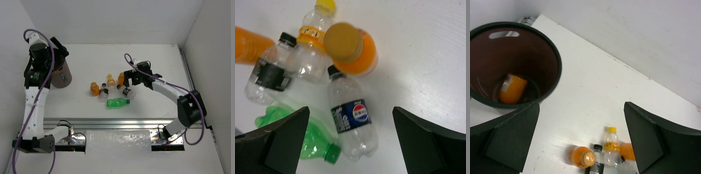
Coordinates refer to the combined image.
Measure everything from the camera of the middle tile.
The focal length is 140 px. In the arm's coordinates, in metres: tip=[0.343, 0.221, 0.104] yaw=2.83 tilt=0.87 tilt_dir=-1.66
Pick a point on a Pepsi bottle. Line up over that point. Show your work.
Pepsi bottle: pixel (354, 121)
Where the gripper would land: (363, 102)
Offset right in the image ≈ -0.011 m
Offset up in the image ≈ -0.026 m
Image right, in the arm's axes = (cos(yaw), sin(yaw)) = (cos(2.83), sin(2.83)) = (-0.952, 0.307)
Image up, in the arm's axes = (-sin(yaw), cos(yaw)) = (-0.307, -0.952)
Move = offset right × image right + offset up × image up = -0.011 × (-0.952, 0.307) + (-0.026) × (-0.307, -0.952) = (0.018, 0.021) m
Target = tip + move = (0.343, 0.221) + (0.018, 0.021) = (0.361, 0.242) m
Distance to move = √(0.018² + 0.021²) = 0.028 m
Lined up before the move (within 0.02 m)? 0.028 ≥ 0.02, so no
